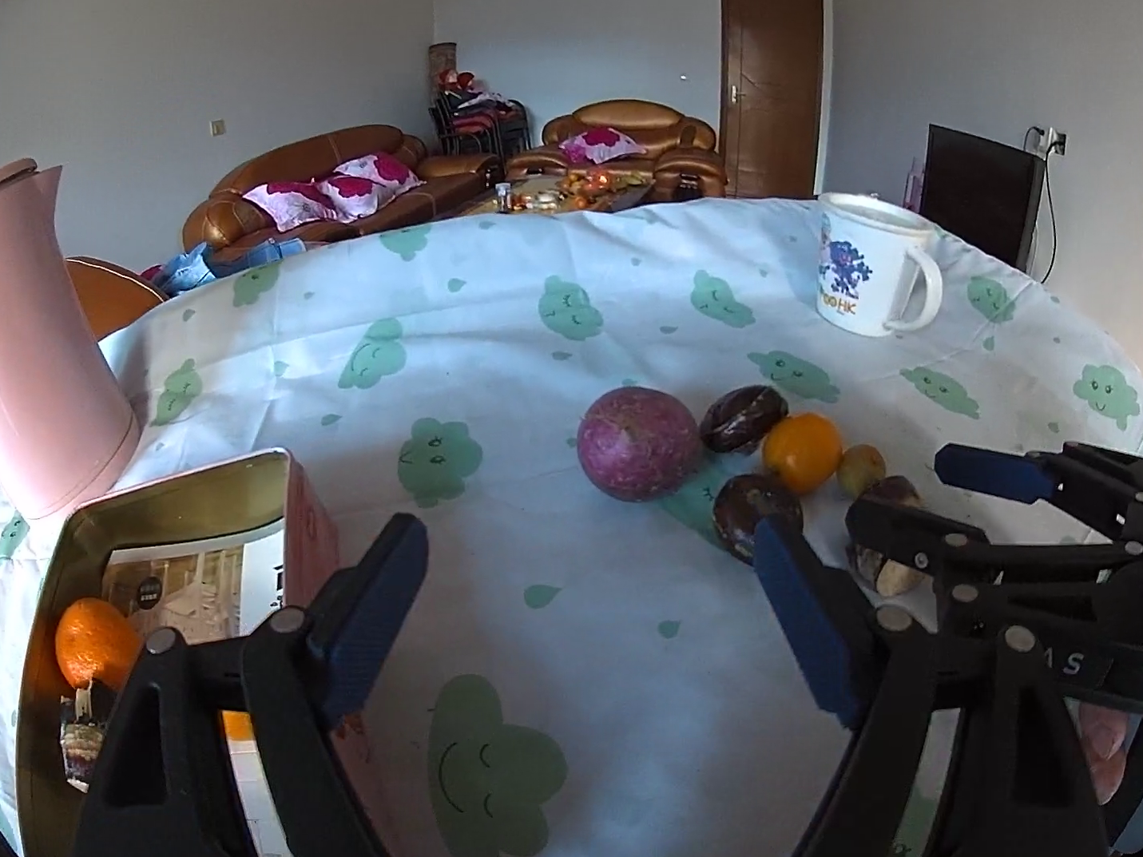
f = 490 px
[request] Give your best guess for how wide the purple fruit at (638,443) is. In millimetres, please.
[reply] 49 mm, roughly.
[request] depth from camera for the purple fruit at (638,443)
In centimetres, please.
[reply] It's 18.8 cm away.
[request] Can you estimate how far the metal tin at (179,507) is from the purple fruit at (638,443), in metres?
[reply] 0.217 m or so.
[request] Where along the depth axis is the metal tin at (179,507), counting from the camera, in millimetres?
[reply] 166 mm.
